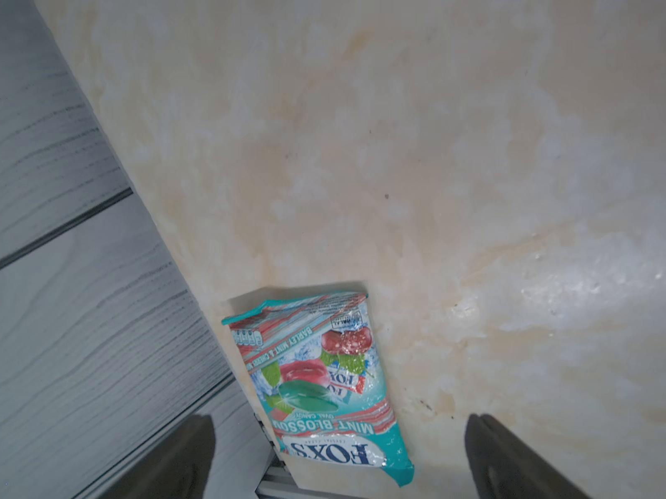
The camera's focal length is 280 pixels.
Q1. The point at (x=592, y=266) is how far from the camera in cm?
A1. 13.8 centimeters

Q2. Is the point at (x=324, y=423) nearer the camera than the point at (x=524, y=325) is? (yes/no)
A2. No

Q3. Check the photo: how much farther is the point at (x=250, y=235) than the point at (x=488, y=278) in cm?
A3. 6.0 centimeters

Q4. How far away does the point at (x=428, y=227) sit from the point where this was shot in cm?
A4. 16.3 centimeters

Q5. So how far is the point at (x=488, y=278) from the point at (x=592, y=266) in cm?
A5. 4.5 centimeters

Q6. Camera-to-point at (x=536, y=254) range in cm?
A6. 14.6 centimeters

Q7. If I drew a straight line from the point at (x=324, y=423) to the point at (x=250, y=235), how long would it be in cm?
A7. 15.3 centimeters

